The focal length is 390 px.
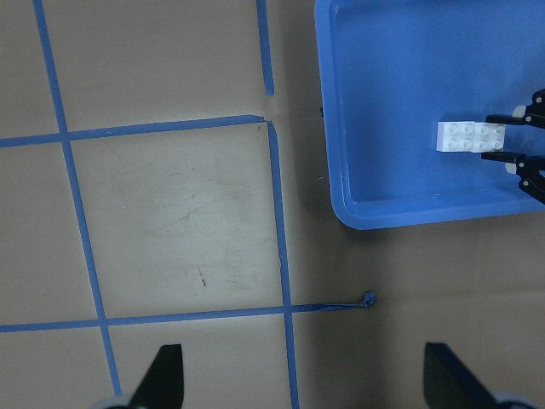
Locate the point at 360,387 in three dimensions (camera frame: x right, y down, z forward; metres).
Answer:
(0.114, 0.241, 0.526)

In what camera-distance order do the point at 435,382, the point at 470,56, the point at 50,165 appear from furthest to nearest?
the point at 50,165
the point at 470,56
the point at 435,382

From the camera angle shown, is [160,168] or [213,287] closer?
[160,168]

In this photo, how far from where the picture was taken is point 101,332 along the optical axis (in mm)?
514

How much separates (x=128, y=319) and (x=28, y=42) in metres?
0.34

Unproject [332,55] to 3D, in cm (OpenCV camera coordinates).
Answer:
(5.9, -15.2, 40.0)

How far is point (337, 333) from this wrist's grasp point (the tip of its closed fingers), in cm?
37.0

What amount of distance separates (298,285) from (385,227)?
0.13m

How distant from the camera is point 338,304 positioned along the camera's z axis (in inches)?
19.60

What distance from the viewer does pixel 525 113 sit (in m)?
0.39

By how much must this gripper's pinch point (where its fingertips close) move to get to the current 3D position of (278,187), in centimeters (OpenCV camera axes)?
(-0.8, -7.9, 30.4)

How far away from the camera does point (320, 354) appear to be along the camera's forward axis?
1.692ft

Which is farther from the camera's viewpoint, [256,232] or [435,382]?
[256,232]

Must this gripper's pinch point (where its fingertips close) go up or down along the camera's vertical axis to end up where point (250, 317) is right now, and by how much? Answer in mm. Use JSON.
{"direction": "down", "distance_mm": 85}

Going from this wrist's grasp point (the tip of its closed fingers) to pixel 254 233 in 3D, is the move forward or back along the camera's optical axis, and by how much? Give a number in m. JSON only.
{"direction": "forward", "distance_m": 0.318}

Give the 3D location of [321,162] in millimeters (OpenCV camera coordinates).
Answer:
(54, -51, 456)

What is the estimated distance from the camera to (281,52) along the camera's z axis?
16.88 inches

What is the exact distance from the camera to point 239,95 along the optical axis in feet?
1.44

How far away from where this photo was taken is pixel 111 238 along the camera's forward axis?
0.48m

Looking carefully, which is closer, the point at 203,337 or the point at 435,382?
the point at 435,382

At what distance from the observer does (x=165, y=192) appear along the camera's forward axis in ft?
1.54

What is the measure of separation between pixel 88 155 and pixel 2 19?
0.17 metres

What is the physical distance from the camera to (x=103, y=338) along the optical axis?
0.52 m

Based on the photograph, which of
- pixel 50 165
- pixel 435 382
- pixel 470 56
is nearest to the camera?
pixel 435 382

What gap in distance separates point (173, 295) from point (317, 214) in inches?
8.21

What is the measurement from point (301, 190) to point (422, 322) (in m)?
0.23

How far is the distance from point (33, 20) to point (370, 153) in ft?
1.30
